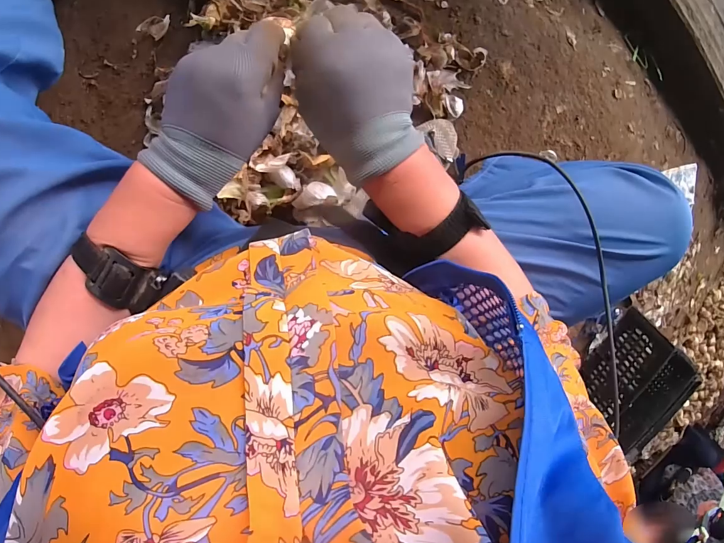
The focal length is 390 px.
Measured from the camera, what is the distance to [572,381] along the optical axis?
0.868 ft

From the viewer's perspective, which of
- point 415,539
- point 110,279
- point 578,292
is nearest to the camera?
point 415,539

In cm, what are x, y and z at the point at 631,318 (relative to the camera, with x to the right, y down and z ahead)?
(80.9, 13.8, 94.4)

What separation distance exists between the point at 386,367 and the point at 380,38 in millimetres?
221

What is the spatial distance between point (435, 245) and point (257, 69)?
178 mm

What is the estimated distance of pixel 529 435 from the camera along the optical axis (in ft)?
0.432

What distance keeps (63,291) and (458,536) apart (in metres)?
0.277

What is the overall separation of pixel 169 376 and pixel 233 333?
34 mm

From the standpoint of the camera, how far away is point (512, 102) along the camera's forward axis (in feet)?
2.013

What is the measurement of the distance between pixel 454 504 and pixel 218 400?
0.102m

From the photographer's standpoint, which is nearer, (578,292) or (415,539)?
(415,539)

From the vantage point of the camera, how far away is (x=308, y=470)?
5.51 inches

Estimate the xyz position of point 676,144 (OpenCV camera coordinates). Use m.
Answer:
(0.913, -0.361, 0.789)

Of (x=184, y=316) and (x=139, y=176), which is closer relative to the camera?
(x=184, y=316)

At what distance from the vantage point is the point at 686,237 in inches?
12.20

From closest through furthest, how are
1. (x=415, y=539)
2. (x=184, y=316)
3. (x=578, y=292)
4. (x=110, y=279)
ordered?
(x=415, y=539) < (x=184, y=316) < (x=110, y=279) < (x=578, y=292)

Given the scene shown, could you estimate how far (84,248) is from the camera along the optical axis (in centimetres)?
22.2

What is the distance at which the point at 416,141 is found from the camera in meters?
0.275

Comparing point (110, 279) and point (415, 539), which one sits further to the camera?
point (110, 279)

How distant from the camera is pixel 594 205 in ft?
1.019

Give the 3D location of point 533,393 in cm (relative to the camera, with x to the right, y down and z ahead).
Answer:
(7.1, 4.9, 14.2)

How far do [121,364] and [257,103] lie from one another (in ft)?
0.572

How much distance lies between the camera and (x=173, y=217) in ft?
0.777
